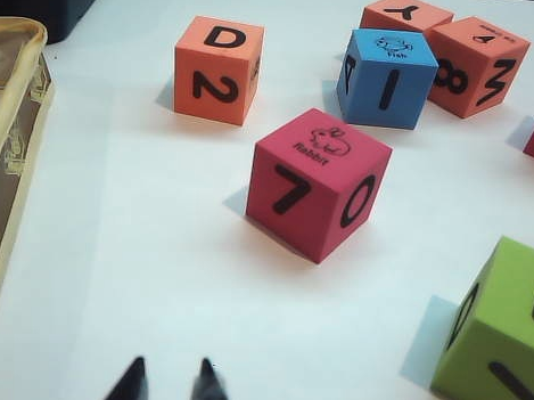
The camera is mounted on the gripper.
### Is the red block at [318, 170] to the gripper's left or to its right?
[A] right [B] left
[A]

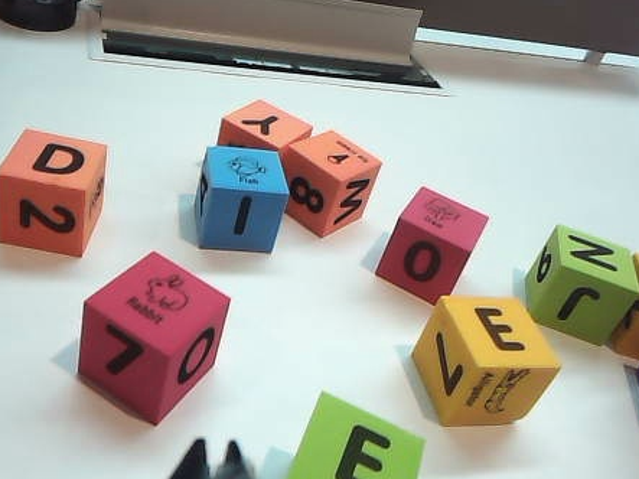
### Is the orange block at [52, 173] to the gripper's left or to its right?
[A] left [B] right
[A]

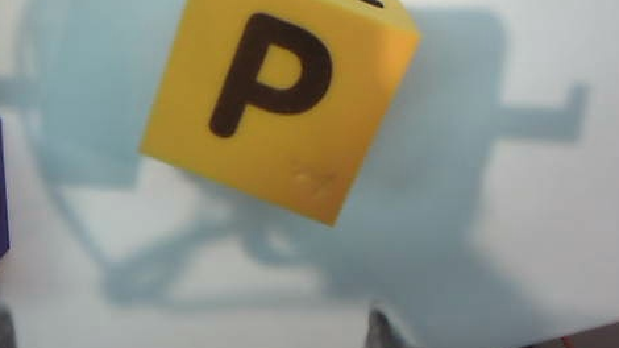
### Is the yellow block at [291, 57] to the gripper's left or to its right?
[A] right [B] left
[A]

